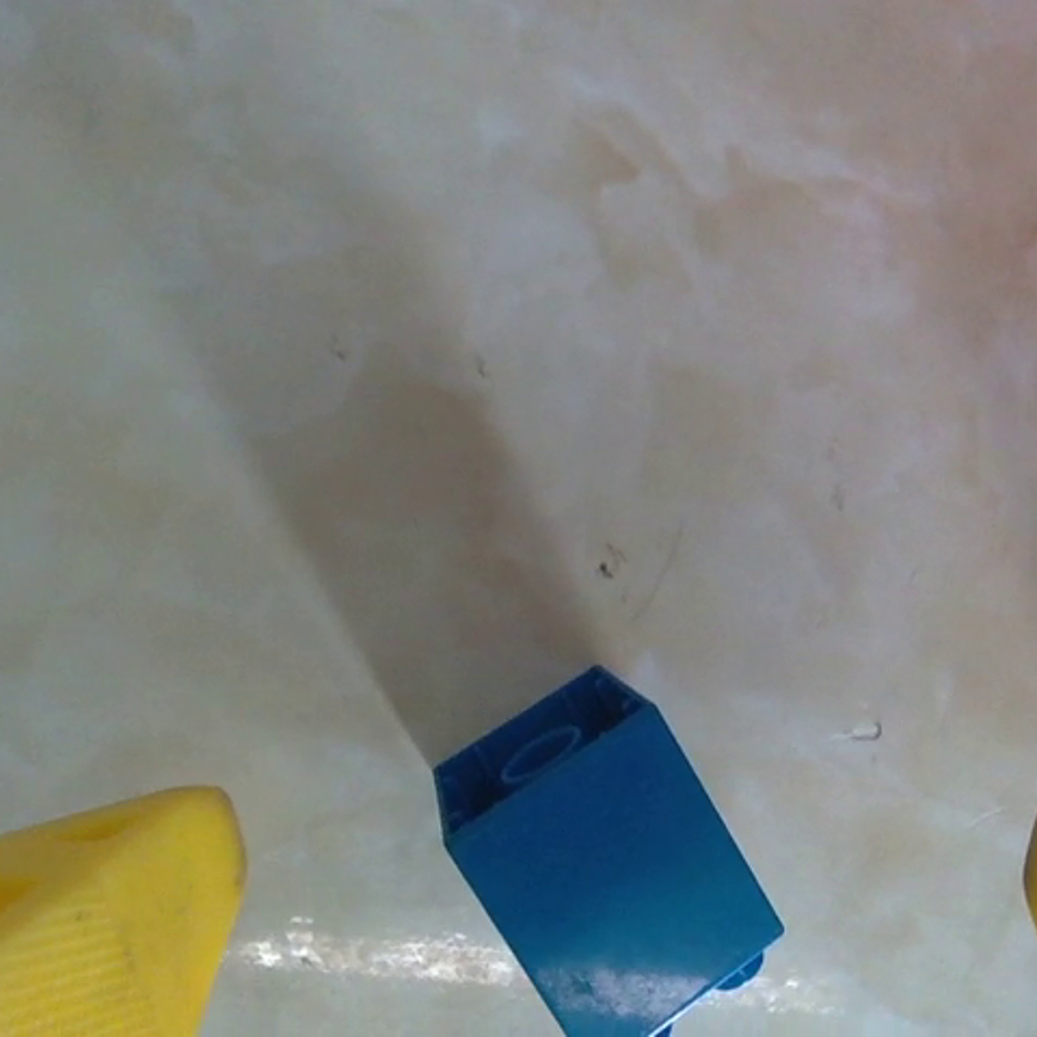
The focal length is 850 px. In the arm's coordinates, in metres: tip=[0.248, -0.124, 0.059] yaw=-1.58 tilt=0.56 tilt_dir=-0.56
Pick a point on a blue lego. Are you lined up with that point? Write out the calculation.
Blue lego: at (595, 852)
Where the gripper would land: (598, 796)
Offset right in the image: about -0.001 m
Offset up in the image: about -0.007 m
Image right, in the arm's axes = (cos(yaw), sin(yaw)) = (cos(-1.58), sin(-1.58)) = (-0.009, -1.000)
Image up, in the arm's axes = (-sin(yaw), cos(yaw)) = (1.000, -0.009)
Move = offset right * image right + offset up * image up = -0.001 * (-0.009, -1.000) + (-0.007) * (1.000, -0.009) = (-0.007, 0.001) m
Goal = tip + move = (0.248, -0.124) + (-0.007, 0.001) = (0.241, -0.123) m
Length of the move = sqrt((-0.007)^2 + 0.001^2) = 0.007 m
Lined up (within 0.02 m)? 0.007 < 0.02, so yes
